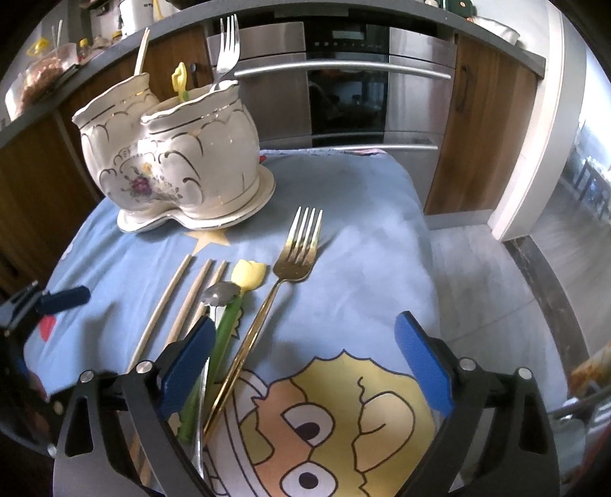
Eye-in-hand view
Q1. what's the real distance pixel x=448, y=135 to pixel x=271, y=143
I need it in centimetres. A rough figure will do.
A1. About 50 centimetres.

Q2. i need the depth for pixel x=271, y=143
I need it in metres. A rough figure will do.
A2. About 0.52 metres.

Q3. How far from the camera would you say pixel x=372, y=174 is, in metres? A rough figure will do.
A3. About 0.23 metres.

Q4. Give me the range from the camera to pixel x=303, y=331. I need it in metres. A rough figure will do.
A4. About 0.14 metres.

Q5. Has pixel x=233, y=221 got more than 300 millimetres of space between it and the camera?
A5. No.

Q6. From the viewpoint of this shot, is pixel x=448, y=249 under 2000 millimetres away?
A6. Yes.

